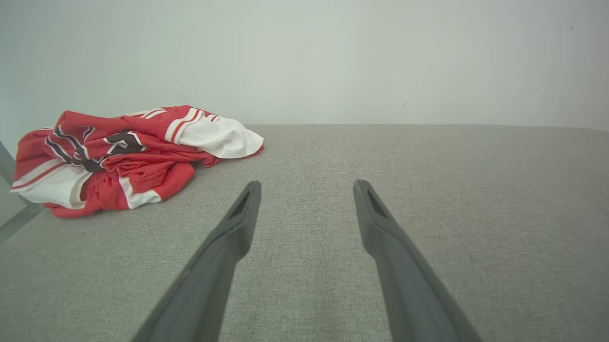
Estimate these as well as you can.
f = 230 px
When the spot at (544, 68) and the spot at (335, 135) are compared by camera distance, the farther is the spot at (544, 68).
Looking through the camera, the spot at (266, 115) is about 25.0 in away.
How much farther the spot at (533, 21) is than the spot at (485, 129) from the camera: 2.7 in.
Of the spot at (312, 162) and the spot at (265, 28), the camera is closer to the spot at (312, 162).
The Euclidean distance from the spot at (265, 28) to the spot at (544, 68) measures 27.6 in.
